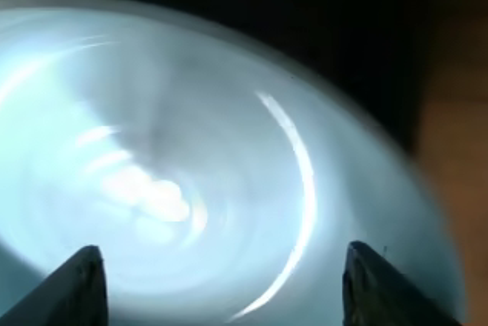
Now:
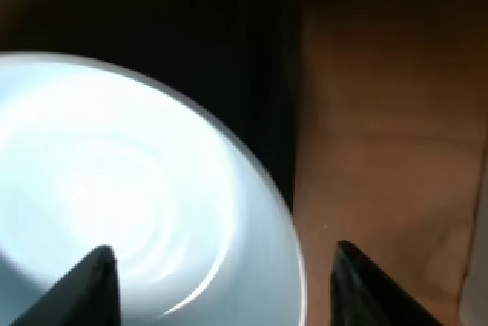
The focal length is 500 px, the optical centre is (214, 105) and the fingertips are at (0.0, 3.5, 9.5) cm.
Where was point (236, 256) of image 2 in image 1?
[318, 254]
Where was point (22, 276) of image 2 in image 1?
[37, 275]
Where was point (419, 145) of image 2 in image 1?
out of view
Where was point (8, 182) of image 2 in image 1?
[14, 166]
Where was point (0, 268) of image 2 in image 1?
[11, 267]
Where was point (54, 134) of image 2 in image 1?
[74, 103]
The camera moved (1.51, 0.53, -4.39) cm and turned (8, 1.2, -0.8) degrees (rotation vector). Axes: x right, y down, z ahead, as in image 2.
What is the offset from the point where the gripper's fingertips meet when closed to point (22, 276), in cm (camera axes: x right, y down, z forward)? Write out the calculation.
Same point in image 1: (37, 275)
Lens distortion: small
Corrected for the turn = (37, 275) rotated by (-8, -1.2, 0.8) degrees = (11, 356)
Shift in y = 356 - 276 = 80 px
Pixels from centre = 356 - 105 = 251 px
Depth = (focal length * move down - pixels from centre * move ahead) / shift = (500 * 0.53 - 251 * (-4.39)) / 80 = (265 - (-1101.89)) / 80 = 1366.89 / 80 = 17.1 cm
Right of the camera = (x - centre x) * depth / focal length = (22 - 214) * 17.1 / 500 = -6.6 cm
Down from the camera = (y - centre y) * depth / focal length = (276 - 105) * 17.1 / 500 = 5.8 cm
Offset = (right, down, depth) - fingertips = (-6.6, 5.8, 17.1) - (0.0, 3.5, 9.5) = (-6.6, 2.3, 7.6) cm
Would the fingertips close on that exact spot? no
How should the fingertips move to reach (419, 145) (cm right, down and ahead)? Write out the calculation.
Same point in image 1: out of view, so can't triangulate
Depth ≈ 15.9 cm
Right of the camera = (x - centre x) * depth / focal length = (419 - 214) * 15.9 / 500 = 6.5 cm
Down from the camera = (y - centre y) * depth / focal length = (145 - 105) * 15.9 / 500 = 1.3 cm
Offset = (right, down, depth) - fingertips = (6.5, 1.3, 15.9) - (0.0, 3.5, 9.5) = (6.5, -2.2, 6.4) cm
Would the fingertips close on that exact spot? no
